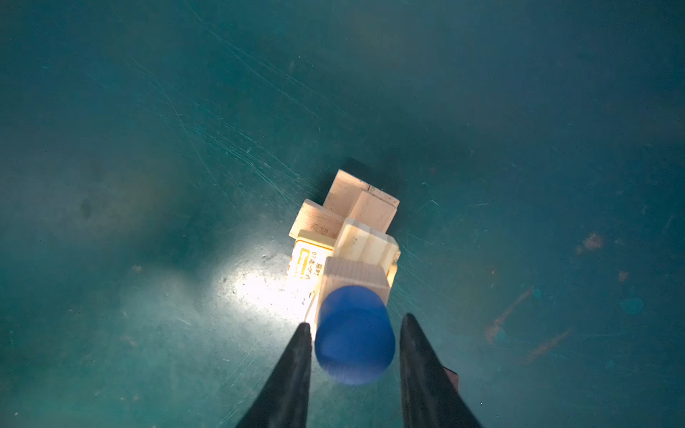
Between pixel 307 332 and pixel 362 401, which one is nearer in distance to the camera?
pixel 307 332

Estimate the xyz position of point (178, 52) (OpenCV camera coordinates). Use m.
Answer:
(-0.118, -0.096, 0.171)

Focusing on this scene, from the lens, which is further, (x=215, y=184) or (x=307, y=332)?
(x=215, y=184)

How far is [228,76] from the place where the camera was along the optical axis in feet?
0.570

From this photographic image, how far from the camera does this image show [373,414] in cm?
21.6

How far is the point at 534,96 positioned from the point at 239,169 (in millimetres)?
229

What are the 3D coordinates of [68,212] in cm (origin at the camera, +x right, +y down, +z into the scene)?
(-21.3, 1.1, 18.5)

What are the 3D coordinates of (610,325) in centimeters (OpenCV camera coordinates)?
(23.1, 10.5, 20.8)

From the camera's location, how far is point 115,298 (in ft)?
0.643

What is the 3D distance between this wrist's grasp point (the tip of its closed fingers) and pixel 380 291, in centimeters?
2.2

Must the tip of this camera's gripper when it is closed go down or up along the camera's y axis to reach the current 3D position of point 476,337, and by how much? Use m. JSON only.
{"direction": "down", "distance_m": 0.064}

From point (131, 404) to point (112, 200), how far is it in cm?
17.0

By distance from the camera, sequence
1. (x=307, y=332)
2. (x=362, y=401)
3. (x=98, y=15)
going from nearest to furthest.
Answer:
1. (x=307, y=332)
2. (x=98, y=15)
3. (x=362, y=401)

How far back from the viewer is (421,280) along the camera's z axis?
19.9 cm

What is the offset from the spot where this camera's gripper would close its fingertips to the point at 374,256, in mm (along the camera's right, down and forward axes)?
(16, -23, 25)

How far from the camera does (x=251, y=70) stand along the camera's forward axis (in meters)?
0.173

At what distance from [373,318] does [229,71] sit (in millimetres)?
180

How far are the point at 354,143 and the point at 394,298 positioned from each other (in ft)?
0.406

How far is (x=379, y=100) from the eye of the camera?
178mm

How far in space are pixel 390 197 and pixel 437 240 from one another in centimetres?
5.6

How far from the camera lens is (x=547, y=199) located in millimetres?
192

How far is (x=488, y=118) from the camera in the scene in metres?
0.182

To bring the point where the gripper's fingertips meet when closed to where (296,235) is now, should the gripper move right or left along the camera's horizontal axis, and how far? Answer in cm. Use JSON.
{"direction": "left", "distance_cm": 3.1}

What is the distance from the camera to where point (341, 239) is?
117 millimetres

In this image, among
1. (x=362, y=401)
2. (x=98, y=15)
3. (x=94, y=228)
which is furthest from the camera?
(x=362, y=401)

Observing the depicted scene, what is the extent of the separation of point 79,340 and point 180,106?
0.666ft
